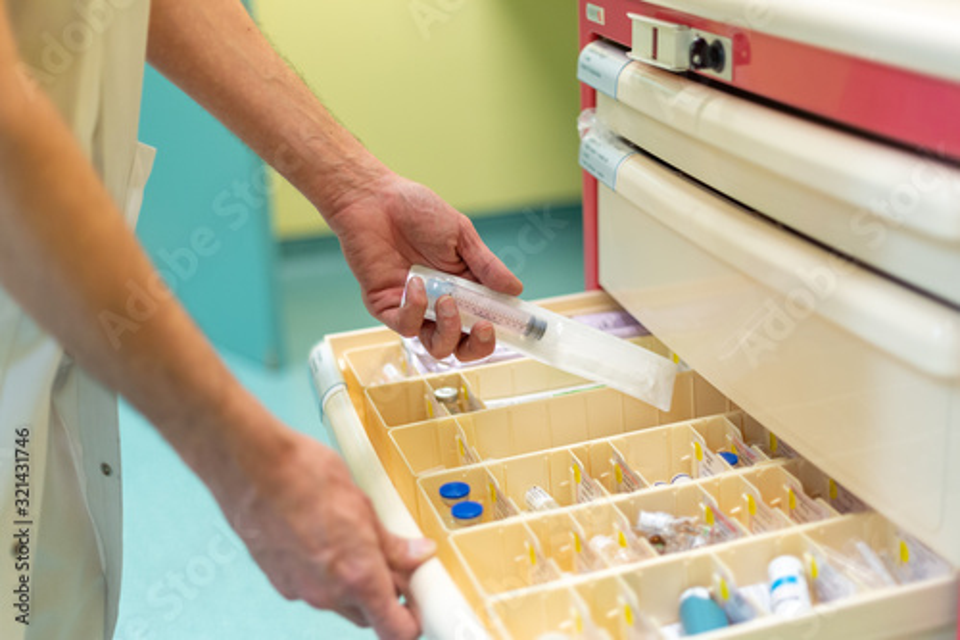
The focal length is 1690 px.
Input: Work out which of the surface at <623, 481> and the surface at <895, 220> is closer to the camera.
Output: surface at <895, 220>
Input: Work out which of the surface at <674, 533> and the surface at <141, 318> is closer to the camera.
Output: surface at <141, 318>
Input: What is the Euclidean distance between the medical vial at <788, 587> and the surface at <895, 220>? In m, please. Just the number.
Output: 0.28
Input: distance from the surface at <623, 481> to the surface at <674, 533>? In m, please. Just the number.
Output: 0.09
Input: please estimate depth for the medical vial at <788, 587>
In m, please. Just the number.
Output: 1.26
